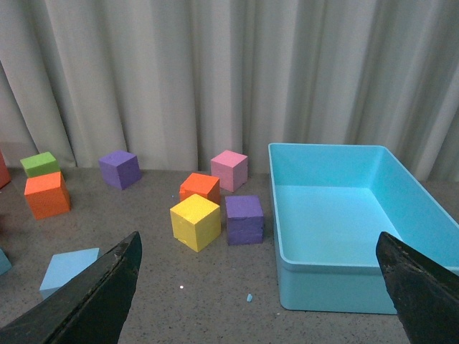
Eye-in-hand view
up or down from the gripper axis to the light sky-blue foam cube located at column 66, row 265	Down
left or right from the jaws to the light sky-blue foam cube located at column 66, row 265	Left
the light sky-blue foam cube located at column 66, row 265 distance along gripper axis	19 cm
